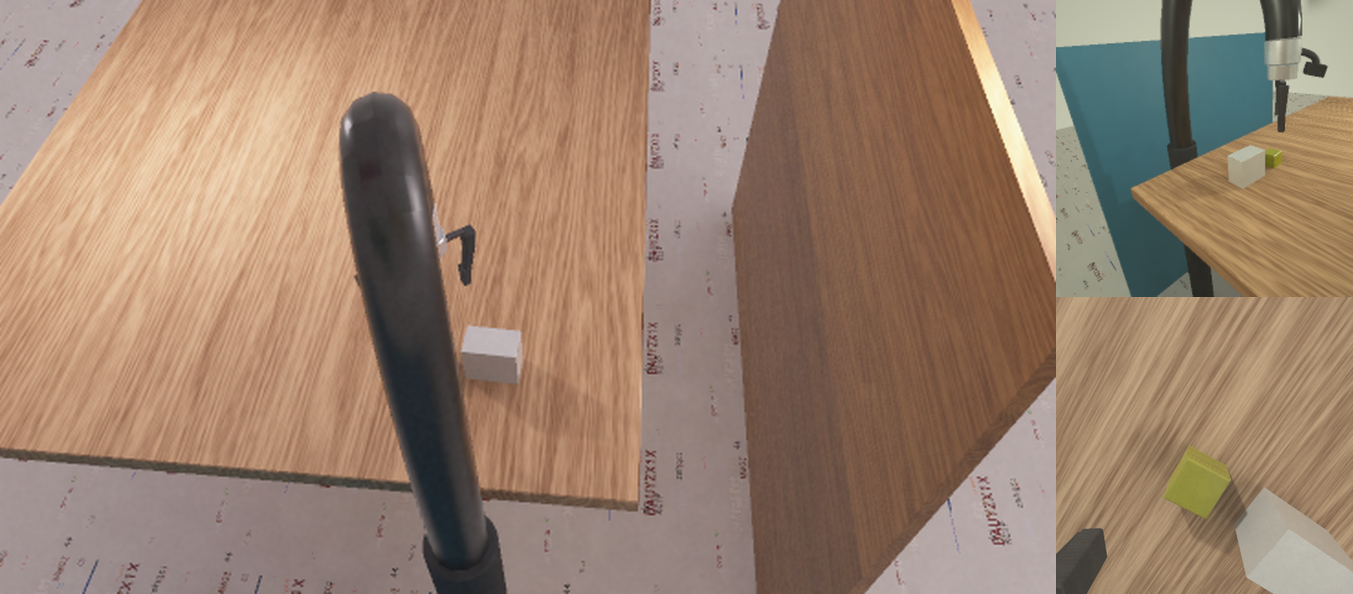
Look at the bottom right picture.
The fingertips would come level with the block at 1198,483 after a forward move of 8 cm.
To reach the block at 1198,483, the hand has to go left.
